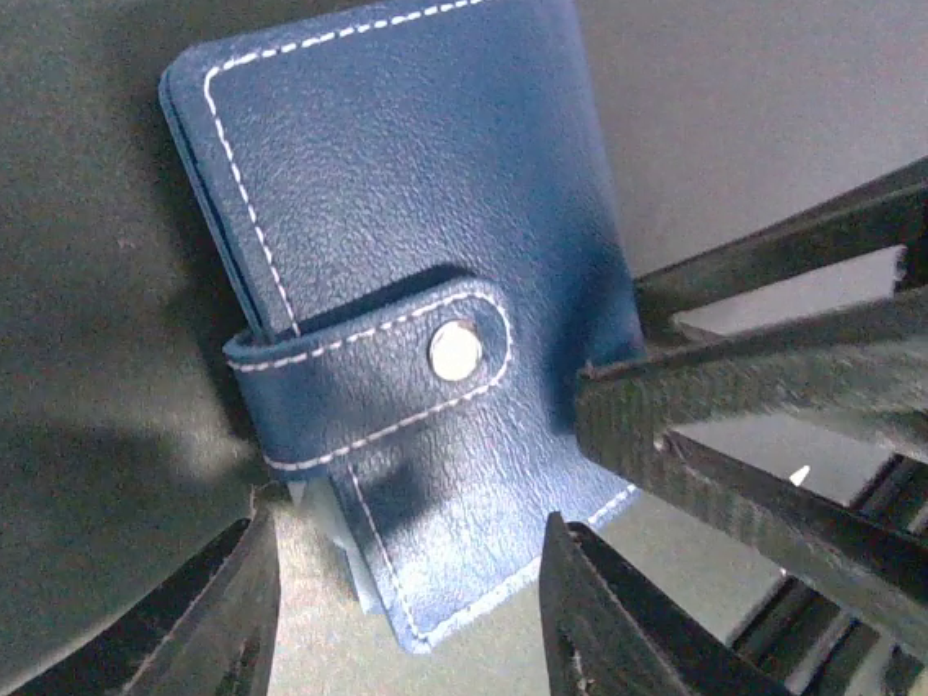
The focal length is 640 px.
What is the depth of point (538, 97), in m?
0.11
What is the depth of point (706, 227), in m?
0.17
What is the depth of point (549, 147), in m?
0.11
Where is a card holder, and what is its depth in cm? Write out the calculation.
Pixel: (406, 180)
Edge pixels: (356, 9), (499, 601)
Span in the image = √((499 − 356)² + (601 − 9)²) = 609 px
Actual span ≈ 9.9 cm
Distance from the camera = focal length × actual span / span in the image = 640 × 9.9 / 609 = 10.4 cm
